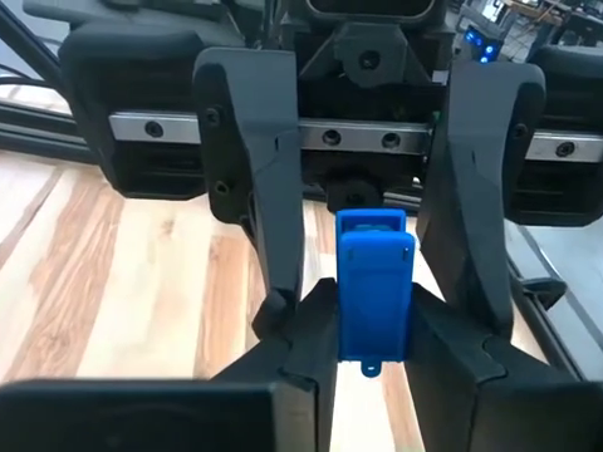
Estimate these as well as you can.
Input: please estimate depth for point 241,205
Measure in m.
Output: About 0.141 meters
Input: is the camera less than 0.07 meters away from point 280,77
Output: No
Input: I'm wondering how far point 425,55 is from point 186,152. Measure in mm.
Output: About 92 millimeters
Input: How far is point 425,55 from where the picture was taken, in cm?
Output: About 13.6 centimeters
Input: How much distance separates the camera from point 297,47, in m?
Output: About 0.137 meters
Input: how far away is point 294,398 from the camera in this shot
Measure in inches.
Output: About 1.8 inches
